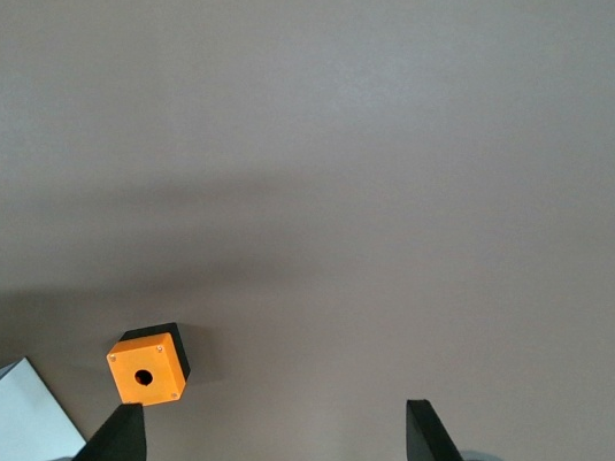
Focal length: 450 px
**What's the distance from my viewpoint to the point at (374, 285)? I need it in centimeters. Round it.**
~58 cm

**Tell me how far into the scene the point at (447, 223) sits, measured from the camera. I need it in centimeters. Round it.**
~56 cm

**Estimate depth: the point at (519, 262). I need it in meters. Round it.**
~0.58 m

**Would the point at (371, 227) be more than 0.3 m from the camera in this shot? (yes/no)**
yes

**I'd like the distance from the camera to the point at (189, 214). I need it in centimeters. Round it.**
~55 cm

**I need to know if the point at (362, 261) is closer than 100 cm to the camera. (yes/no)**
yes

